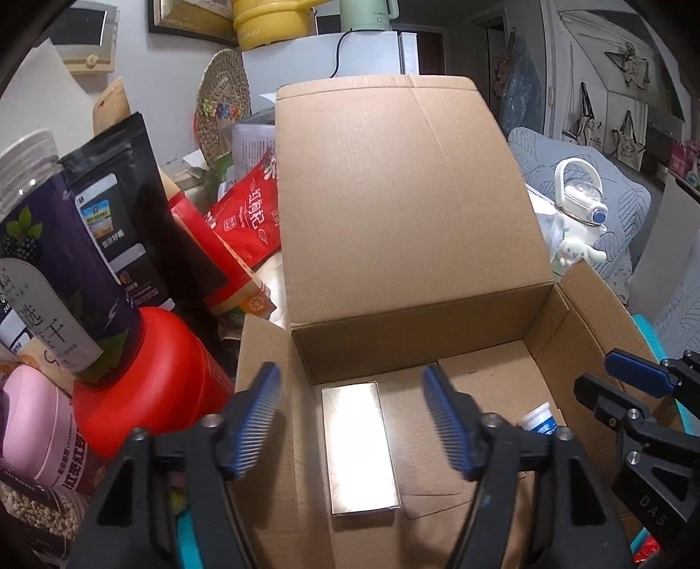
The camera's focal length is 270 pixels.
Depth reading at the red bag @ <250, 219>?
It's roughly 289 mm from the lens.
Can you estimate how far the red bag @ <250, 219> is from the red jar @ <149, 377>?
233 mm or so.
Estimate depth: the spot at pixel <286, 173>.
I'd estimate 197 mm.
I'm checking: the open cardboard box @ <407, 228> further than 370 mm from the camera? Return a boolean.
false
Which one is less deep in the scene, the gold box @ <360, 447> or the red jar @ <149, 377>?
The red jar, by the look of it.
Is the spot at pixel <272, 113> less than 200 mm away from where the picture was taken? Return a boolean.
false
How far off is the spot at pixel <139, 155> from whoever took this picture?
Roughly 116 mm from the viewpoint.
